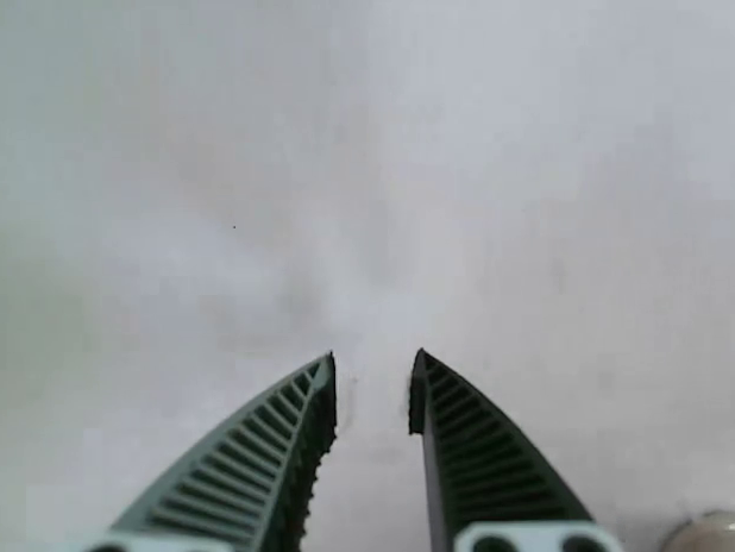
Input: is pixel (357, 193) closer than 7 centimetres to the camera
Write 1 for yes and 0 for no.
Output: 0
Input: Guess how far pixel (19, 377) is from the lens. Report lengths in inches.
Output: About 6.7 inches.
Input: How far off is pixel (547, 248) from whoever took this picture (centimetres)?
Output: Depth: 16.1 centimetres.
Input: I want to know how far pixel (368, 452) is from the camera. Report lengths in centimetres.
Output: About 18.7 centimetres.
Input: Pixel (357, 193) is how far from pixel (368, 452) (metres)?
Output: About 0.091 metres apart.
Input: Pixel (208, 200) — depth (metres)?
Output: That's 0.151 metres.
